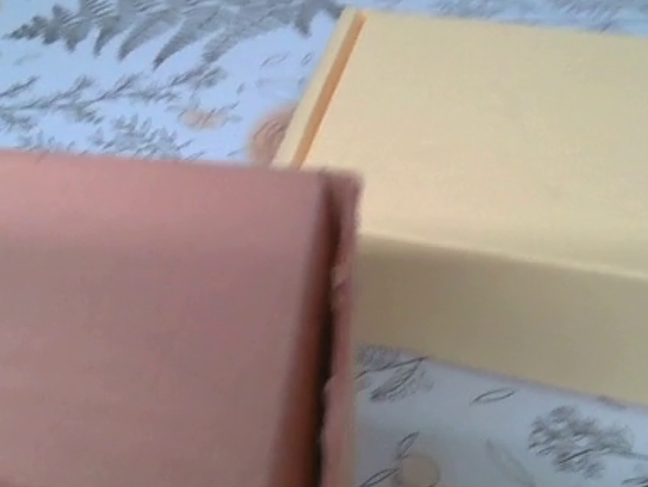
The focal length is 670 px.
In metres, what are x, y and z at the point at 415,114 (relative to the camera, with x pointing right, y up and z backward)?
(0.025, 0.035, -0.186)

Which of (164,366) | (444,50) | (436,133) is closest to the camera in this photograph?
(164,366)

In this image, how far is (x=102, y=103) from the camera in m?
0.262

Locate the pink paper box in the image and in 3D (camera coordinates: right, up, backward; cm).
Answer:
(28,303), at (-3.0, -0.6, -6.4)

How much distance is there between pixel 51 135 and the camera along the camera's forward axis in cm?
24.9

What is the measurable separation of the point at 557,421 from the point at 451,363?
0.095 feet

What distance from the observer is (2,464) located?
0.180 ft

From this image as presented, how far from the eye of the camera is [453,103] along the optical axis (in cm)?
18.9

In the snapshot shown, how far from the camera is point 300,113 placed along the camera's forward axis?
0.186m

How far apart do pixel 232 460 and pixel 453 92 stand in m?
0.156

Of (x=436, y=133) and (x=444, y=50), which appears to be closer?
(x=436, y=133)

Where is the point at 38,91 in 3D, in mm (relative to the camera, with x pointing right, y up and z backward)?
(-119, 63, -269)

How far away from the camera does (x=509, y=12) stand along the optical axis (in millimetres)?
303

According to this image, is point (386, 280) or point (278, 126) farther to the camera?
point (278, 126)

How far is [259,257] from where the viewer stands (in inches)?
2.63

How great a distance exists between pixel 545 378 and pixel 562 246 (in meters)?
0.039

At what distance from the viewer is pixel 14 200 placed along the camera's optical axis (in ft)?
0.235
